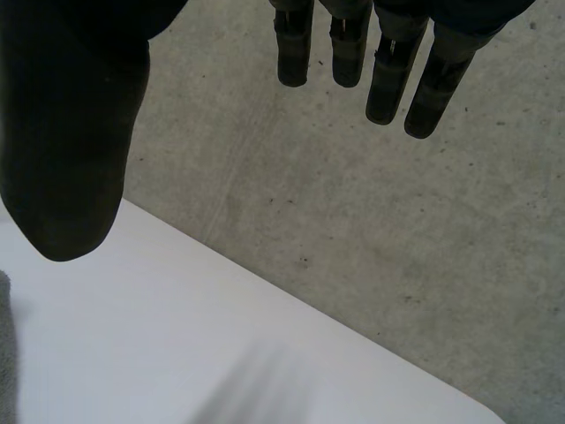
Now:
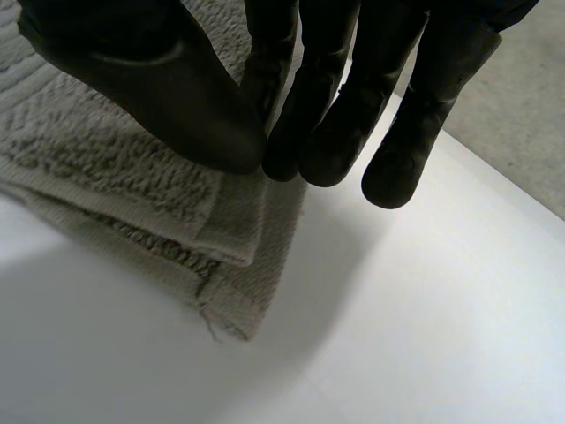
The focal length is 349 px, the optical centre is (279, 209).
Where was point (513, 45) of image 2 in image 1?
[354, 251]
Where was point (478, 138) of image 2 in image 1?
[351, 316]
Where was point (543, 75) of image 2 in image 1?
[379, 270]
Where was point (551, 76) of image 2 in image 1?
[384, 270]
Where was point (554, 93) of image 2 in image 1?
[390, 281]
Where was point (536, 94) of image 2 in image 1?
[379, 282]
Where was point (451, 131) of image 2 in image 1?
[330, 313]
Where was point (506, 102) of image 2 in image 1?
[362, 289]
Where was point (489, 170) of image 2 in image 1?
[364, 347]
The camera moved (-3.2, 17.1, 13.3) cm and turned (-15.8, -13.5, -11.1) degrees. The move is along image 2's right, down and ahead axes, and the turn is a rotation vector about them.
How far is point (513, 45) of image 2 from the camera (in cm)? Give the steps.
Same point in image 1: (354, 251)
Lens distortion: small
Without the rotation = (354, 251) rotated by (15.8, 13.5, 11.1) degrees = (445, 177)
Shift in y = 177 - 45 = 132 px
Pixels from centre = 177 - 209 = -32 px
Depth = (focal length * move down - pixels from centre * move ahead) / shift = (349 * 17.1 - (-32) * 13.3) / 132 = (5967.9 - (-425.6)) / 132 = 6393.5 / 132 = 48.4 cm
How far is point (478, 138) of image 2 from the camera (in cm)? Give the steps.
Same point in image 1: (351, 316)
Lens distortion: small
Without the rotation = (351, 316) rotated by (15.8, 13.5, 11.1) degrees = (423, 241)
Shift in y = 241 - 138 = 103 px
Pixels from centre = 241 - 209 = 32 px
Depth = (focal length * move down - pixels from centre * move ahead) / shift = (349 * 17.1 - 32 * 13.3) / 103 = (5967.9 - 425.6) / 103 = 5542.3 / 103 = 53.8 cm
